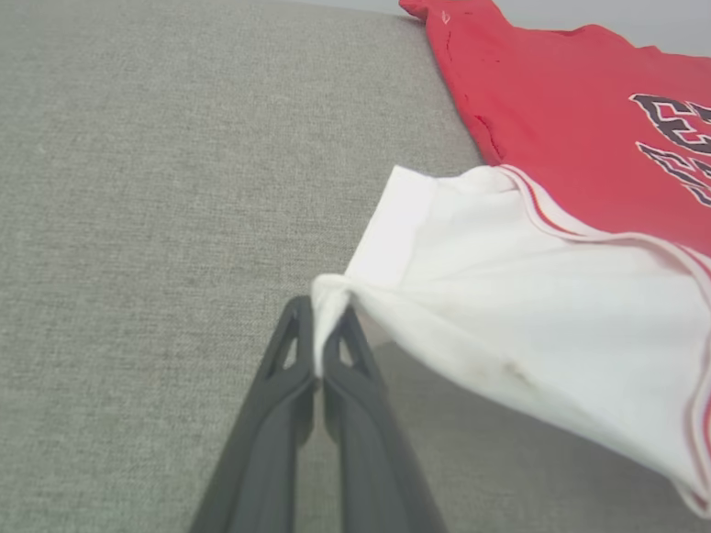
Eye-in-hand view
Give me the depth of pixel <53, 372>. 14.6 cm
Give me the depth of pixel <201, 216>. 19.3 cm
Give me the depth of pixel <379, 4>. 54.4 cm
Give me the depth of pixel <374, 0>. 54.4 cm
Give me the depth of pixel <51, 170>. 19.8 cm
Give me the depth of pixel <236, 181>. 20.9 cm
